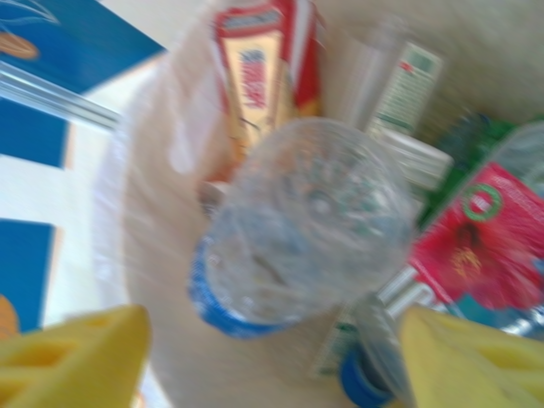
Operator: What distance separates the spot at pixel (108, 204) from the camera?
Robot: roughly 20.0 cm
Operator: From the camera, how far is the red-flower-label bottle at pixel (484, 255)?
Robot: roughly 11.0 cm
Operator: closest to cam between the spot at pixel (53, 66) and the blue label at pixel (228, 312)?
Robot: the blue label at pixel (228, 312)
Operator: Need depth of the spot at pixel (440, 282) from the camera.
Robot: roughly 12.5 cm
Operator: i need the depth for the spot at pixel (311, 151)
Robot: roughly 10.9 cm
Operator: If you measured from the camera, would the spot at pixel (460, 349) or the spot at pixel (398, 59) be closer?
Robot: the spot at pixel (460, 349)
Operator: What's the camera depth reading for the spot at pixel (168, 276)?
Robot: roughly 21.1 cm
